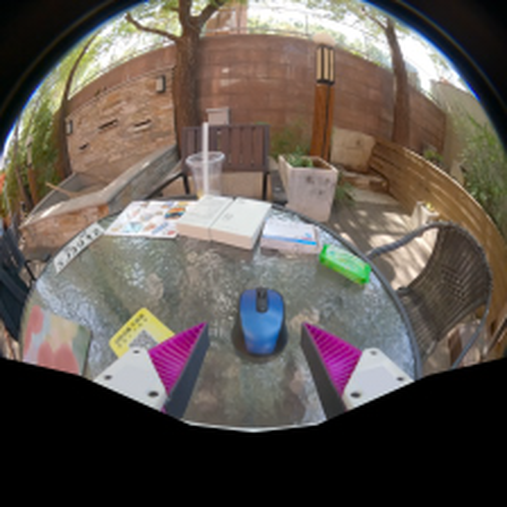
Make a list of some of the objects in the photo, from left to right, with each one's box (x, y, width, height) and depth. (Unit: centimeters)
sticker sheet: [104, 201, 86, 37]; 40.7 cm
yellow card: [109, 308, 65, 50]; 21.7 cm
brown wooden chair: [156, 124, 131, 80]; 92.9 cm
clear plastic cup: [186, 152, 38, 45]; 39.1 cm
blue computer mouse: [235, 287, 52, 68]; 19.1 cm
white planter: [278, 156, 62, 66]; 150.8 cm
green plastic pack: [319, 244, 52, 41]; 29.7 cm

